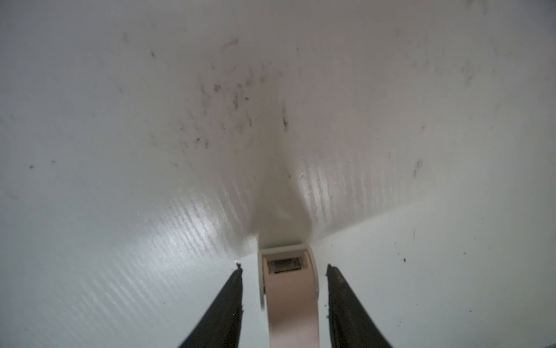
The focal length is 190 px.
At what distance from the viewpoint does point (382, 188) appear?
4.37 inches

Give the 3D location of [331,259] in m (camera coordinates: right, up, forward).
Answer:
(0.031, -0.053, 0.122)

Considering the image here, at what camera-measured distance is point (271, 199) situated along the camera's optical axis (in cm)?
10.2

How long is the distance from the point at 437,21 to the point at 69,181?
0.172 metres

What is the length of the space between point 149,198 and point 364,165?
10.7 cm

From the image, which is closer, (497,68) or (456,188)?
(497,68)

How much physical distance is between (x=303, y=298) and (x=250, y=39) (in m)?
0.102

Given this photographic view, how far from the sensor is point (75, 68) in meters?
0.070

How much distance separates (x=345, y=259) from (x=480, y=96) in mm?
112

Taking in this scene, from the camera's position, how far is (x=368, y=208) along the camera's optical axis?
114mm

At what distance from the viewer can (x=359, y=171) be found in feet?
0.345

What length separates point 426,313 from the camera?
0.154m

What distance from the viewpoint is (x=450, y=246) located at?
0.134 meters

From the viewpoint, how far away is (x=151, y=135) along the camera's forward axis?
8.2cm

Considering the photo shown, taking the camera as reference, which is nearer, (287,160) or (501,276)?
(287,160)

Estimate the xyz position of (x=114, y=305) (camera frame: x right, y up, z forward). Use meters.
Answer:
(-0.090, -0.067, 0.104)

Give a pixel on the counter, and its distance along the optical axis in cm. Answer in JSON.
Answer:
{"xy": [120, 151], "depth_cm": 8.1}

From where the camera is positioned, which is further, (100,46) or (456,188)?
(456,188)

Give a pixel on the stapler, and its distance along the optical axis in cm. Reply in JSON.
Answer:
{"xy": [287, 300], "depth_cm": 8.2}
